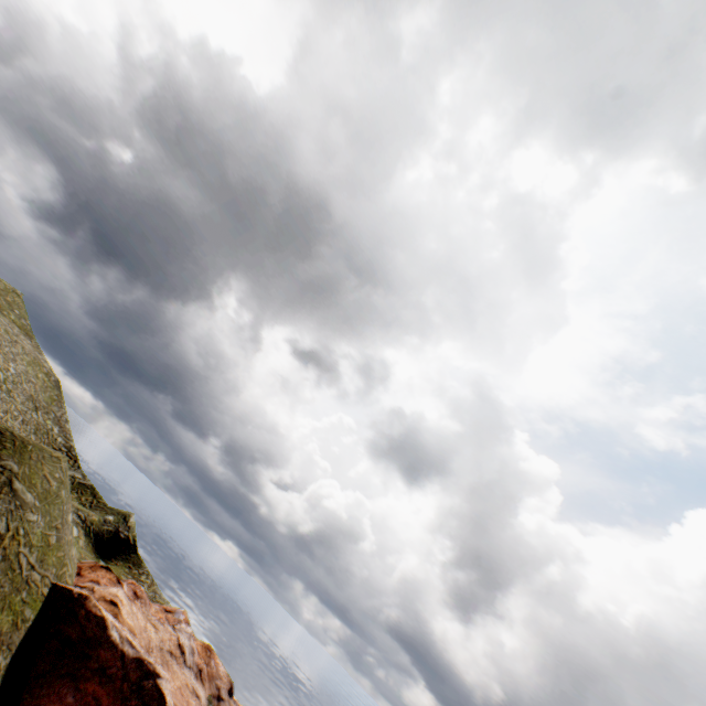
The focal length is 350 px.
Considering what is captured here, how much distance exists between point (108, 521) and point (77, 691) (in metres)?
24.9

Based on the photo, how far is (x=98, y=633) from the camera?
74.8 feet

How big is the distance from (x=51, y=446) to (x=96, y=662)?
36.6 metres

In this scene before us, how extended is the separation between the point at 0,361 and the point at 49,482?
30.7 m

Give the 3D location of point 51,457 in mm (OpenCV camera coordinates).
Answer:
(-23544, 8135, 27547)

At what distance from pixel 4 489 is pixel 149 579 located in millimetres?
24809

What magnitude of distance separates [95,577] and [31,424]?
29410 mm

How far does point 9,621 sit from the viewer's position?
20.1 metres

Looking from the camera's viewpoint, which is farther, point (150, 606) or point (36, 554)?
point (150, 606)

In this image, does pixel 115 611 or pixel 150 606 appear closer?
pixel 115 611

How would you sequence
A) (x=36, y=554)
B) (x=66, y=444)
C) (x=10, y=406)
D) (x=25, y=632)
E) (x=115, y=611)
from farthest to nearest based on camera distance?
(x=66, y=444) > (x=10, y=406) > (x=115, y=611) > (x=36, y=554) > (x=25, y=632)

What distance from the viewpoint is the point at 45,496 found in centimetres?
2562

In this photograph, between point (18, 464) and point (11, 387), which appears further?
point (11, 387)

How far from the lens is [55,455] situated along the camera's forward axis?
92.0ft

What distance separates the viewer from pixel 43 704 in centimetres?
1988

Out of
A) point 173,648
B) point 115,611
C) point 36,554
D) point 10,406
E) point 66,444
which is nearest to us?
point 36,554

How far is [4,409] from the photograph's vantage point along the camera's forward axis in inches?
1676

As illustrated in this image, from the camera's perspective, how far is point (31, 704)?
19.7 m

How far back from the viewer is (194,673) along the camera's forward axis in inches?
1284

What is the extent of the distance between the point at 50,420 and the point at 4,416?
8571 millimetres

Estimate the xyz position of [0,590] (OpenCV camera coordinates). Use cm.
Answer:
(-2003, 1351, 2006)

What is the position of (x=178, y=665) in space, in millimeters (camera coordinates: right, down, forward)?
(-14859, 26578, 30000)

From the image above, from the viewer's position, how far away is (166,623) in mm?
31812
